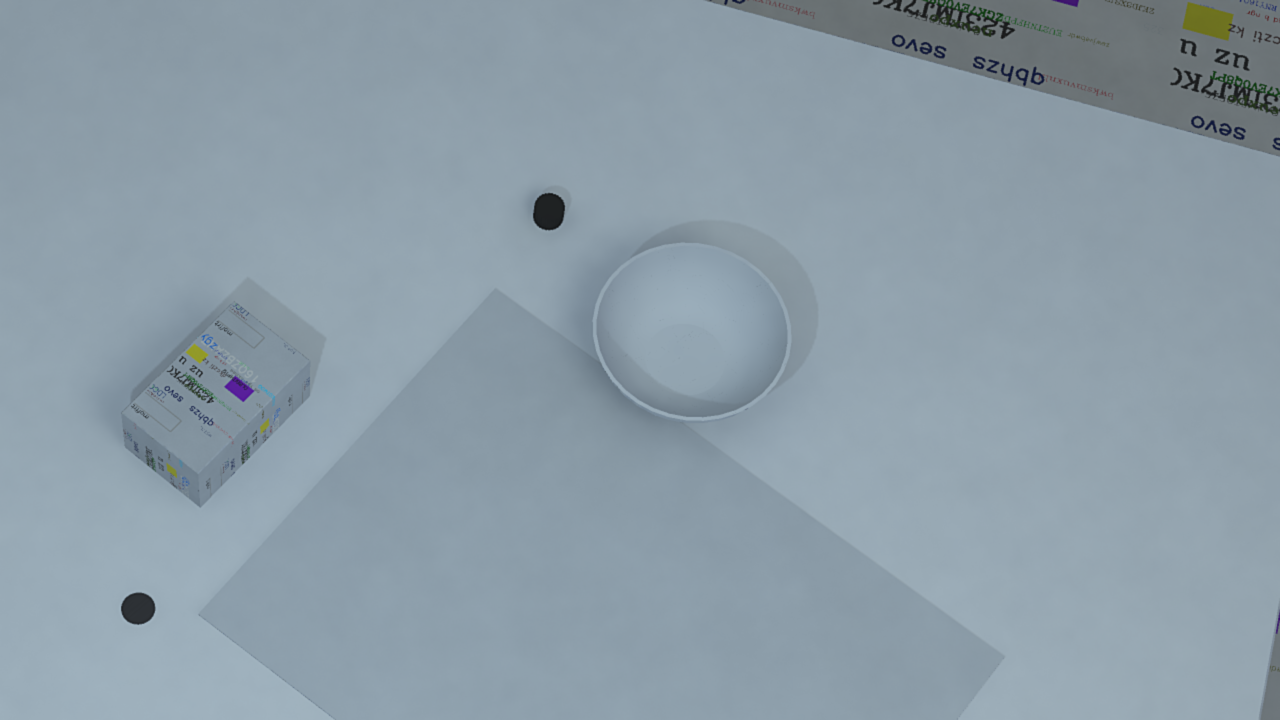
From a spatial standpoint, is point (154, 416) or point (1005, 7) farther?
point (1005, 7)

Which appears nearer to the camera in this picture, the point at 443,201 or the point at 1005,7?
the point at 443,201

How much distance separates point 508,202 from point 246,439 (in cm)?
31.2

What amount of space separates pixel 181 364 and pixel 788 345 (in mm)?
468

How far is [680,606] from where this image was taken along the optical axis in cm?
244.4

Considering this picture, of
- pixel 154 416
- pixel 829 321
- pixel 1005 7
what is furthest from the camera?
pixel 1005 7

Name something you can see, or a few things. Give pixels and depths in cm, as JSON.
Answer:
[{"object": "bowl", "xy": [691, 332], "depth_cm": 254.6}, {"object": "cap", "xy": [549, 211], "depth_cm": 256.9}]

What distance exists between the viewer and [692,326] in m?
2.55

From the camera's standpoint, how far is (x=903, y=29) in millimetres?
3740

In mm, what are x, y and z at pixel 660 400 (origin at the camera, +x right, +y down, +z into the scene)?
(16, 32, 2512)

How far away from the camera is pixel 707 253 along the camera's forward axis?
8.296ft

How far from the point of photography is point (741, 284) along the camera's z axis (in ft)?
8.32

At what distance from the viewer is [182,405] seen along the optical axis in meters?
2.41

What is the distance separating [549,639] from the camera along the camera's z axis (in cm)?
242.1

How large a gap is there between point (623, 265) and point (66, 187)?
0.45 meters

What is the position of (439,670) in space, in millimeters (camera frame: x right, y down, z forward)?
(-150, 233, 2401)

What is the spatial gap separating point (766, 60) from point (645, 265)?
9.93 inches

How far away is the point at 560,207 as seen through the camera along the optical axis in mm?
2572
